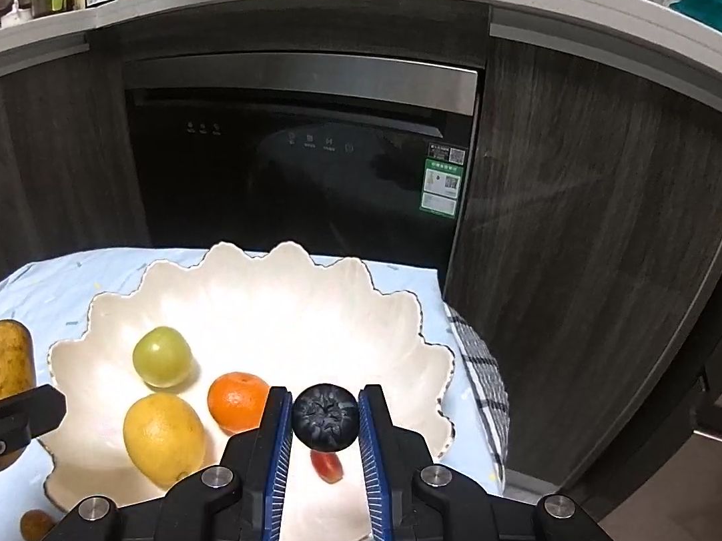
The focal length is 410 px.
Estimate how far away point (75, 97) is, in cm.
56.4
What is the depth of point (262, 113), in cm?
50.9
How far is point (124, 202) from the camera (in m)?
0.75
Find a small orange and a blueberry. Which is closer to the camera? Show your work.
Small orange: at (234, 397), depth ≈ 26.3 cm
Blueberry: at (326, 409), depth ≈ 11.0 cm
Compare the depths: 11.0 < 26.3
Closer to the camera: blueberry
